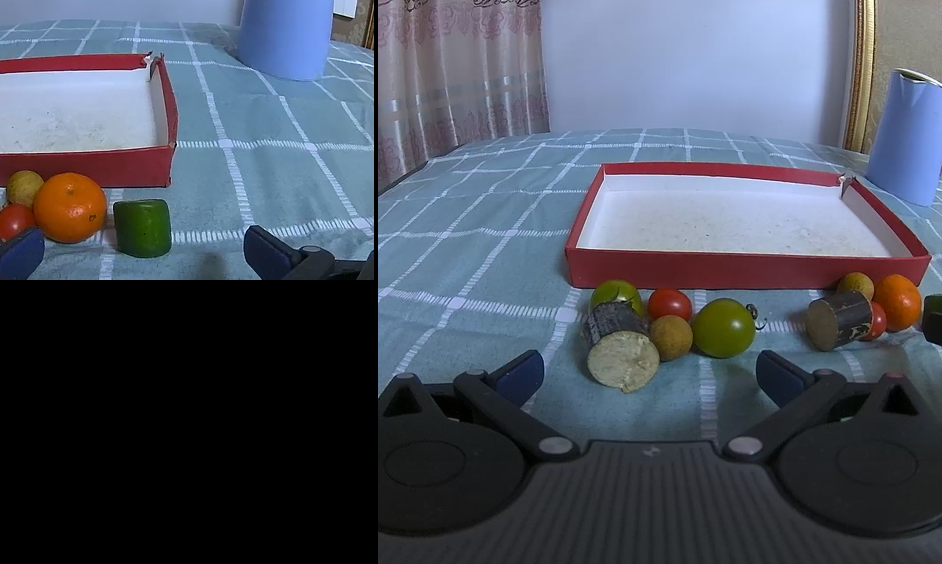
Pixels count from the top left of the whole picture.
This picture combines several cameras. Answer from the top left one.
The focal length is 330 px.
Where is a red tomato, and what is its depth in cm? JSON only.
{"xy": [13, 222], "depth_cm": 18.0}
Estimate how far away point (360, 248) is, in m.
0.18
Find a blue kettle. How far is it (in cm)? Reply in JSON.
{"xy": [287, 2], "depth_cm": 39.2}
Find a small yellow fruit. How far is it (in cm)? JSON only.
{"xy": [24, 182], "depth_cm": 20.2}
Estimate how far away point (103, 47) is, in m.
0.51
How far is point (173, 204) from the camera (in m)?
0.22
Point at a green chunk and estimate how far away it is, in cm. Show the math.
Location: (142, 227)
Edge pixels: (115, 231), (171, 226)
Size in pixels = sqrt((171 - 115)**2 + (231 - 226)**2) = 56 px
Real size ~ 3.1 cm
Depth = focal length * real size / size in pixels = 330 * 3.1 / 56 = 18.3 cm
